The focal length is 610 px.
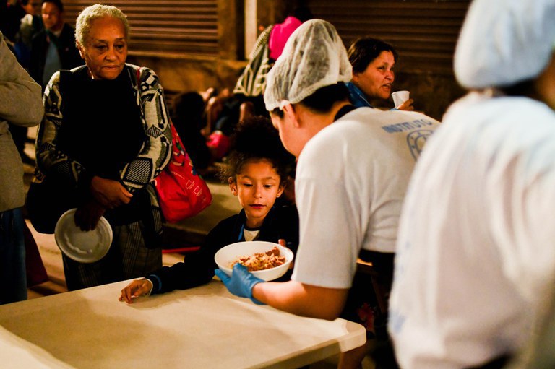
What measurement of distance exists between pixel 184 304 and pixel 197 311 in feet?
0.29

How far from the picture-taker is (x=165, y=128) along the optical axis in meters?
3.05

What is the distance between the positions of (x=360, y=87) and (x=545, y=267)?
8.60 ft

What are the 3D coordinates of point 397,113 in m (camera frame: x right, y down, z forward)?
(0.37, -0.22, 1.89)

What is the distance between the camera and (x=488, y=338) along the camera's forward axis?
111cm

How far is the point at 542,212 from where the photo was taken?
944 millimetres

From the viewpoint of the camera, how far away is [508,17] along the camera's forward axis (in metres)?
1.05

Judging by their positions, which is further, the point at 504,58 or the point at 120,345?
the point at 120,345

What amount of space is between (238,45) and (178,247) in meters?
2.64

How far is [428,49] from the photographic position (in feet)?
19.4

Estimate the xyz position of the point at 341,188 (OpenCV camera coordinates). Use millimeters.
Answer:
(169, 11, 1618)

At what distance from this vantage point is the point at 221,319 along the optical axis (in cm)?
220

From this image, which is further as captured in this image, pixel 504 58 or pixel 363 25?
pixel 363 25

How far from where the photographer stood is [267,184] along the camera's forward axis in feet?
9.08

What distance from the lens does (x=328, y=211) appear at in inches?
62.9

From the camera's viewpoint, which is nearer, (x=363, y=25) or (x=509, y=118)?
(x=509, y=118)

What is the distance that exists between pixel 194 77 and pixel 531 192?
670 cm

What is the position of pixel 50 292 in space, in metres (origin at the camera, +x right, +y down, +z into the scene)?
(-1.70, 0.80, 4.57)

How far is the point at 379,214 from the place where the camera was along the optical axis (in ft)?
5.51

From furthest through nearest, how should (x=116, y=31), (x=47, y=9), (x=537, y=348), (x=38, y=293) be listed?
(x=47, y=9) > (x=38, y=293) > (x=116, y=31) > (x=537, y=348)

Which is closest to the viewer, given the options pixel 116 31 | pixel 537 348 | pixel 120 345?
pixel 537 348

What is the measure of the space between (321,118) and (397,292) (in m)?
0.76

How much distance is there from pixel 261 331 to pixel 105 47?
5.35ft
